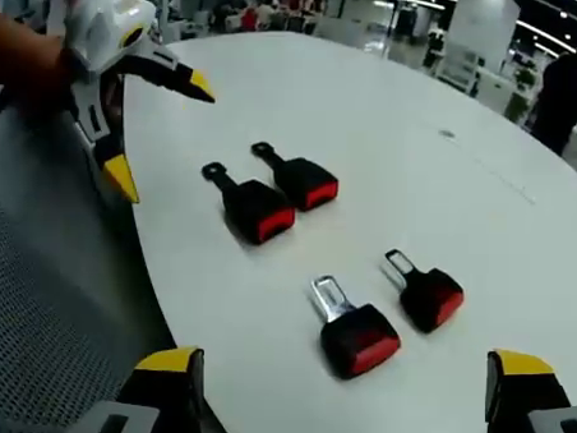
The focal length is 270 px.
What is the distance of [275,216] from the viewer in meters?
0.261

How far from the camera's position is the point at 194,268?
0.249 meters

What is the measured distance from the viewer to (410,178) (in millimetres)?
376

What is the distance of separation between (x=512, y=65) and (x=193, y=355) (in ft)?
17.095

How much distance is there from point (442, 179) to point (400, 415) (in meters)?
0.356

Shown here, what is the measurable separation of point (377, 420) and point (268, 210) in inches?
8.24

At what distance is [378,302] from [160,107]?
57.5 cm

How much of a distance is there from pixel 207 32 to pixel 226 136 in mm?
5189

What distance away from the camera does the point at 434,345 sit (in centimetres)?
19.6

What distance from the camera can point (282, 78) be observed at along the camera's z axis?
0.687 m

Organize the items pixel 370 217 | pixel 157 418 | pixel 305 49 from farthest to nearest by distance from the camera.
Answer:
pixel 305 49 → pixel 370 217 → pixel 157 418

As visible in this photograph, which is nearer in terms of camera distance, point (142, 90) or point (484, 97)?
point (142, 90)

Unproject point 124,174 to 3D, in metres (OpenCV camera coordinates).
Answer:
(-0.153, -0.038, 0.214)

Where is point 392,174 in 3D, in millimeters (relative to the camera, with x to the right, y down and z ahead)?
(153, -64, 379)

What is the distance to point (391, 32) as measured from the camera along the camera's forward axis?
3.786m

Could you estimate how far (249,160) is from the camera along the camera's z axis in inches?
15.04

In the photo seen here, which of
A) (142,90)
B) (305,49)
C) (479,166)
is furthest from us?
(305,49)

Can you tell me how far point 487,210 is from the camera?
33.7 cm

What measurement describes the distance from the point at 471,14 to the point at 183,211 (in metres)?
5.355

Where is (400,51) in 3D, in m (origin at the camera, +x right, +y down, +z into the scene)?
(1.823, -2.923, 3.804)

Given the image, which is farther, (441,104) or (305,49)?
(305,49)

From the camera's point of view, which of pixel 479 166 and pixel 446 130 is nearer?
pixel 479 166

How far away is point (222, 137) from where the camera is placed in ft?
1.402
